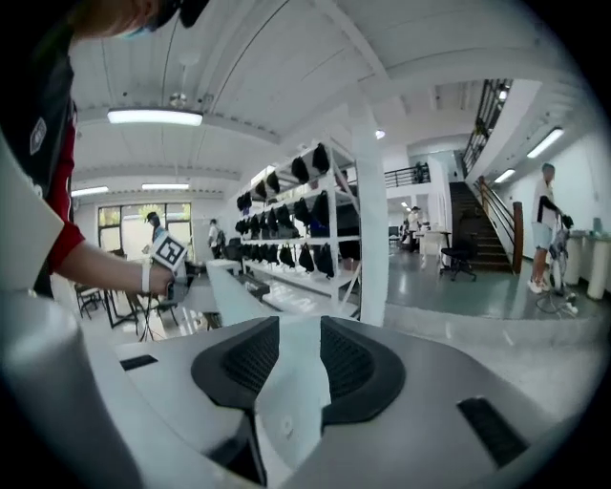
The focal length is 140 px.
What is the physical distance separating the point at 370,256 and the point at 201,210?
5240 millimetres

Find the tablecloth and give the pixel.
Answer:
[292, 392]

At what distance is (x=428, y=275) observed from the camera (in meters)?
1.962

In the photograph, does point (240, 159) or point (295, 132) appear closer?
point (295, 132)

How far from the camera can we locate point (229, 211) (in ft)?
15.798

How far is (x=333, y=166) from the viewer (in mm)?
1073

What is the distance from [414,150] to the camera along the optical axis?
16.256 ft

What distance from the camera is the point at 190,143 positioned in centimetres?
188.6

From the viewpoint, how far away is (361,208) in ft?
4.453

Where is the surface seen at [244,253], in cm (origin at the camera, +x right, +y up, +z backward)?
(-93.7, -12.1, -220.8)

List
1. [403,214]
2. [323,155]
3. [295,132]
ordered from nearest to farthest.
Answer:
[323,155], [295,132], [403,214]

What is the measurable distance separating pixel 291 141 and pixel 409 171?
5955 millimetres

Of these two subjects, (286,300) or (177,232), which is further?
(177,232)

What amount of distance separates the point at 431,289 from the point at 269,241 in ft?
7.212

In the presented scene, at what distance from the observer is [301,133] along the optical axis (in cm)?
186.7

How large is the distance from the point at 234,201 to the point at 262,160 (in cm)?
266.0

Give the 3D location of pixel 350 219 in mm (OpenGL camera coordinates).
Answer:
(535, 304, -1585)

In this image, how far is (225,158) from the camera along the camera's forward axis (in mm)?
2644
